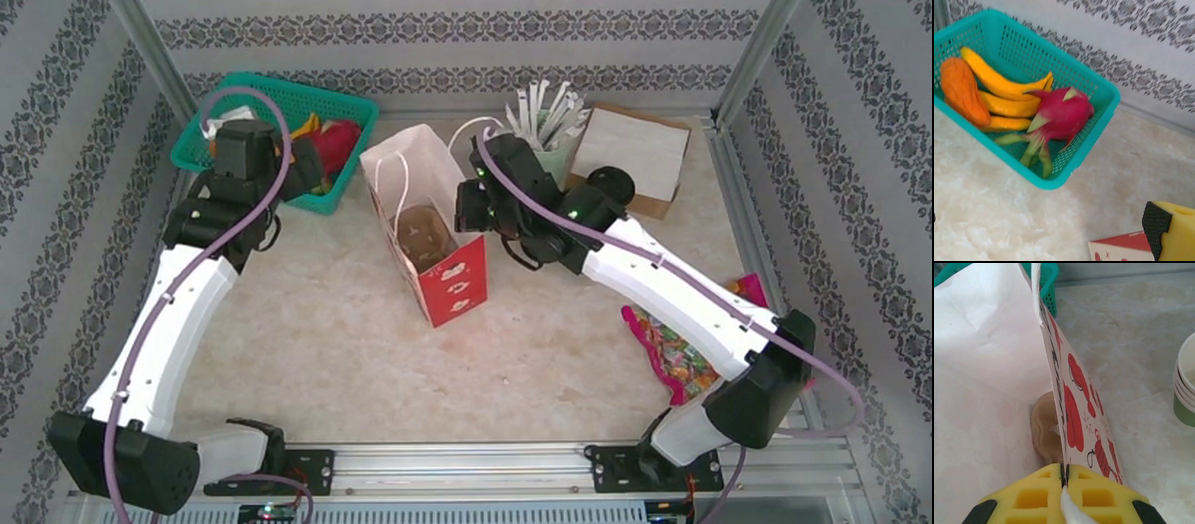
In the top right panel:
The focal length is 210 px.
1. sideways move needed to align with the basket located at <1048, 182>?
0.015 meters to the right
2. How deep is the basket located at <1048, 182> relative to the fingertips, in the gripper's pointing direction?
0.170 meters
